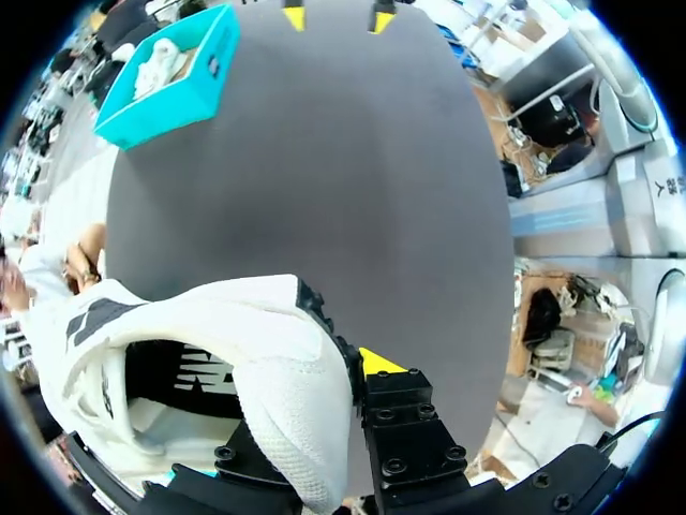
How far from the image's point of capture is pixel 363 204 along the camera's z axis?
1.248 feet

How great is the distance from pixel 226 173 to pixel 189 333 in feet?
1.238

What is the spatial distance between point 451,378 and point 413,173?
0.429 metres

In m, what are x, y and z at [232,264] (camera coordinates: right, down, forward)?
(-0.188, 0.003, 0.359)

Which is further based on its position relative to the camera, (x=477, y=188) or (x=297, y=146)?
(x=477, y=188)

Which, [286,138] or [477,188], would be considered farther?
[477,188]

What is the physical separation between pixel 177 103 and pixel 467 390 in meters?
0.865

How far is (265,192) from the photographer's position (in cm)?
36.4

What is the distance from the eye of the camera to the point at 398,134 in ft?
1.270

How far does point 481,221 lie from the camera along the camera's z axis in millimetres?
405

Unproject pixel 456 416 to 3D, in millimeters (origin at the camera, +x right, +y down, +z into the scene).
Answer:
(279, 374, 405)

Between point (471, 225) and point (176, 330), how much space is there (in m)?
0.478

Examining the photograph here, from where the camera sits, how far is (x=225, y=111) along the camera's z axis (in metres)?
0.352

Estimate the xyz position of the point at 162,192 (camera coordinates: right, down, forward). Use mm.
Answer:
(-367, -144, 341)

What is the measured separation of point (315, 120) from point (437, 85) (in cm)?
33.7

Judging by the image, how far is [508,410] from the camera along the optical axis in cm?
64.5

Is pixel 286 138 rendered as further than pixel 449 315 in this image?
No

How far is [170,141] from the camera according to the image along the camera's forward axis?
34.0 cm

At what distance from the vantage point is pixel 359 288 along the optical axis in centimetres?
38.0

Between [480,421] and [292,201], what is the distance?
2.319 feet

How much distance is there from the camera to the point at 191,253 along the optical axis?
35.0 centimetres
